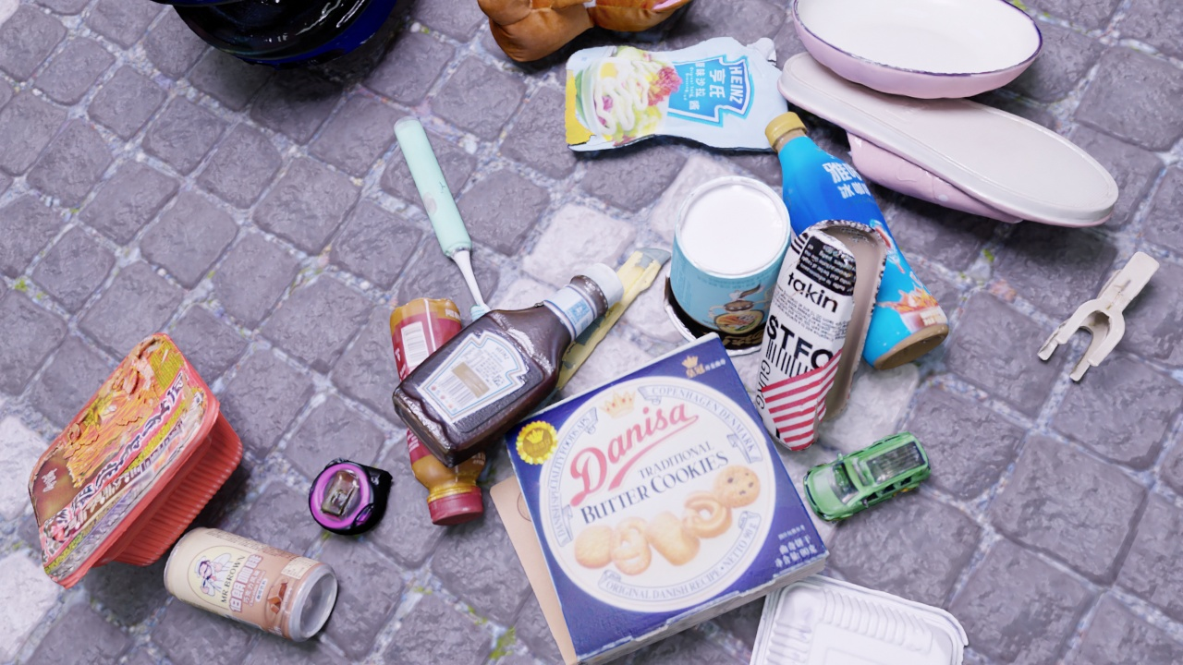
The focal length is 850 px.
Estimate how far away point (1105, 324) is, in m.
0.59
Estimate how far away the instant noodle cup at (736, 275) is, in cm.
63.3
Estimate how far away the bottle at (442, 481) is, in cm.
66.6
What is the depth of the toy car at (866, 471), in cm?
61.0
